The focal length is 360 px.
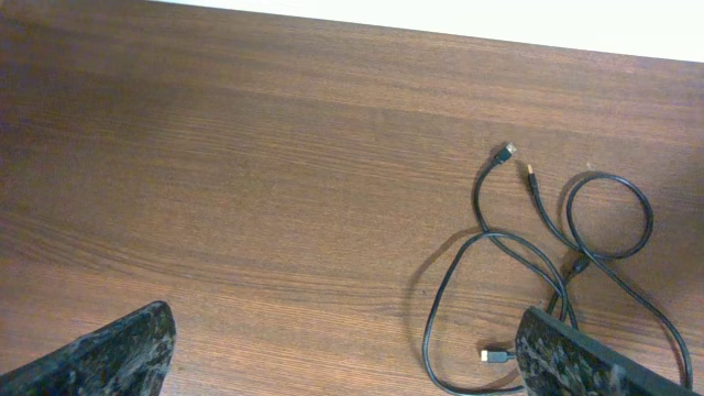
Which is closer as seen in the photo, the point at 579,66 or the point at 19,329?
the point at 19,329

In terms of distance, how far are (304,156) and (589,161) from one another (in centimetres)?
38.5

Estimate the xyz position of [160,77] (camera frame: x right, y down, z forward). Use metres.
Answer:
(-0.284, -0.178, 0.523)

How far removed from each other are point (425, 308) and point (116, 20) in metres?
0.632

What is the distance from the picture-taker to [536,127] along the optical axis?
496 millimetres

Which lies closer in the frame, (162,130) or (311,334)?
(311,334)

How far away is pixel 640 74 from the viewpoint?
0.525 metres

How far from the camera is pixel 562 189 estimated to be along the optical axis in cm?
46.5

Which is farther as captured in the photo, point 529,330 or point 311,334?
point 311,334

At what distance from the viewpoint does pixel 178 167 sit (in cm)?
47.5

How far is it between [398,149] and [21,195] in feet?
1.638

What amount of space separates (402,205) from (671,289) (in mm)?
336

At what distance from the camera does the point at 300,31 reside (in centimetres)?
55.0

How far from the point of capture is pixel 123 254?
0.436m

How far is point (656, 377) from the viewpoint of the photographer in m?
0.061

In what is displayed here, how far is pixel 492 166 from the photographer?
0.475 m

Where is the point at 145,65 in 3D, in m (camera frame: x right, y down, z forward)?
(-0.310, -0.199, 0.530)
